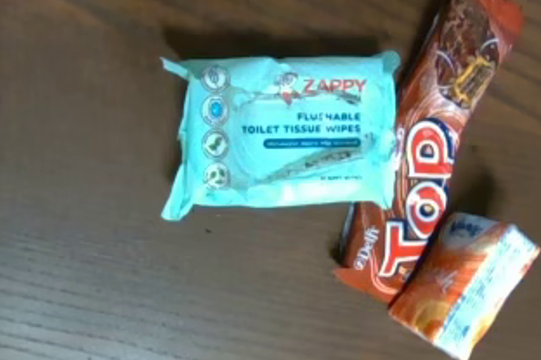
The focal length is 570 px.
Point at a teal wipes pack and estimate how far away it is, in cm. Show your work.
Pixel: (286, 123)
Edge pixels: (181, 140), (393, 132)
Size in the image = √((393 − 181)² + (140 − 132)²) = 212 px
Real size ≈ 10.7 cm
Depth = focal length × real size / size in the image = 570 × 10.7 / 212 = 28.8 cm
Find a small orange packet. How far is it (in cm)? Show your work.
Pixel: (482, 253)
Edge pixels: (425, 337), (501, 224)
Size in the image = √((501 − 425)² + (337 − 224)²) = 136 px
Real size ≈ 7.0 cm
Depth = focal length × real size / size in the image = 570 × 7.0 / 136 = 29.3 cm
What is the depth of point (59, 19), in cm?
27.3
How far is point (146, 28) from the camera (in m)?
0.281
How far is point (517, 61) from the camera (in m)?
0.326
